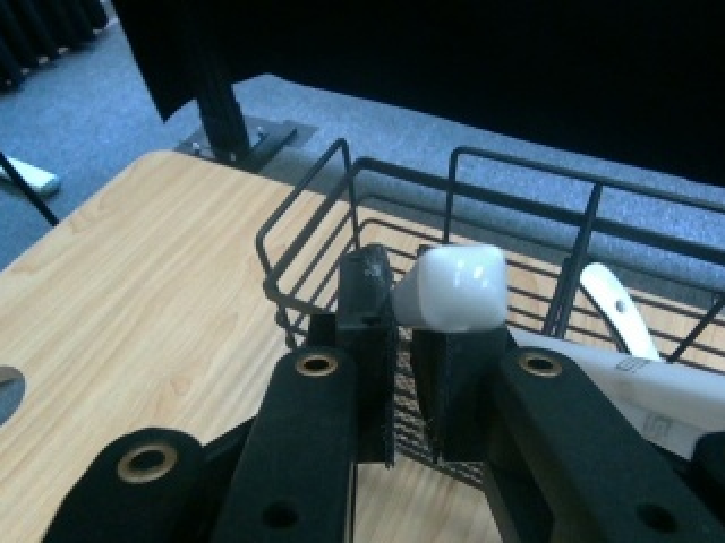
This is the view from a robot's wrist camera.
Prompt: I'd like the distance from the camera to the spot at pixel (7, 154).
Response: 155.5 cm.

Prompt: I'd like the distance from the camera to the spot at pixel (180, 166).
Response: 43.9 cm.

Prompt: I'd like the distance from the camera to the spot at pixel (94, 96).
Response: 175.5 cm.

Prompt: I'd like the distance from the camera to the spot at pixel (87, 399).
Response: 29.6 cm.

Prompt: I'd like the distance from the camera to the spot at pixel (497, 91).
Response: 109.4 cm.

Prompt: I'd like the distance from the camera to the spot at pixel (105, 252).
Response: 37.5 cm.

